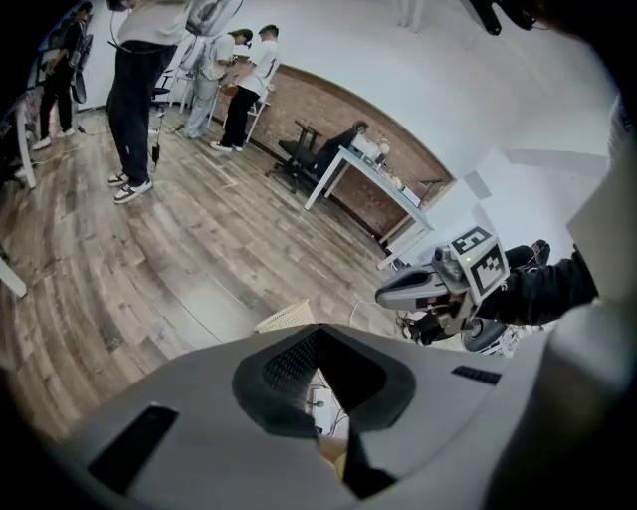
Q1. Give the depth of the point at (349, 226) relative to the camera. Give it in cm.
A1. Approximately 203.3 cm.

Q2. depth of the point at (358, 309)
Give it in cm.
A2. About 111.0 cm from the camera.

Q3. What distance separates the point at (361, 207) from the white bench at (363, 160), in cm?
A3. The distance is about 97.4 cm.

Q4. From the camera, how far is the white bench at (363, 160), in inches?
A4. Roughly 48.5 in from the viewpoint.

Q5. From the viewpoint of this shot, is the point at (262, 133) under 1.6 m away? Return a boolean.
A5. False

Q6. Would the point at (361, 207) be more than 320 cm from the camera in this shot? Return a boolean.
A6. False

